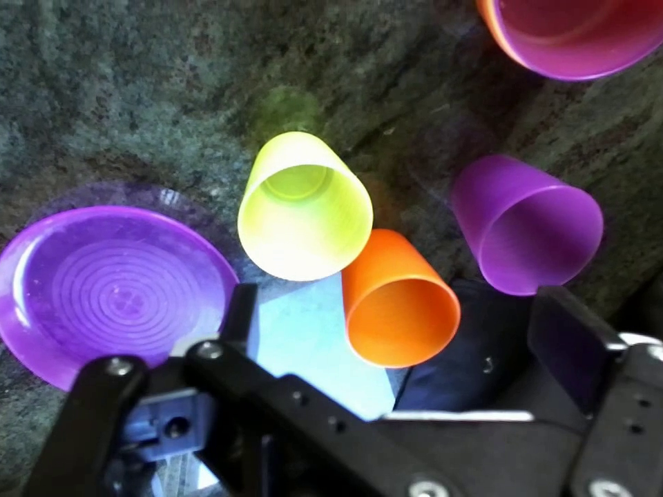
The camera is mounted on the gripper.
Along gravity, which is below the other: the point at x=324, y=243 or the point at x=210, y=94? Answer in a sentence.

The point at x=210, y=94 is lower.

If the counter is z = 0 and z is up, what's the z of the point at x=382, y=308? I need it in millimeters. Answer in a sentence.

It's 36 millimetres up.

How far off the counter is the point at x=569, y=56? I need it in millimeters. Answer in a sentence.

It's 41 millimetres up.

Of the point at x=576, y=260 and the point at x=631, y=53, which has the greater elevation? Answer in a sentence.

It's the point at x=576, y=260.

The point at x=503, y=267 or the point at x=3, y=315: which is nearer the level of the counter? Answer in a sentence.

The point at x=3, y=315 is lower.

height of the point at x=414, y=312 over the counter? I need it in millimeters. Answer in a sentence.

It's 50 millimetres up.

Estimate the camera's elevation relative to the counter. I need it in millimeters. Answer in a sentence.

The camera is at 337 millimetres.

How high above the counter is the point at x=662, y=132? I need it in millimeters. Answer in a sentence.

It's 0 millimetres up.

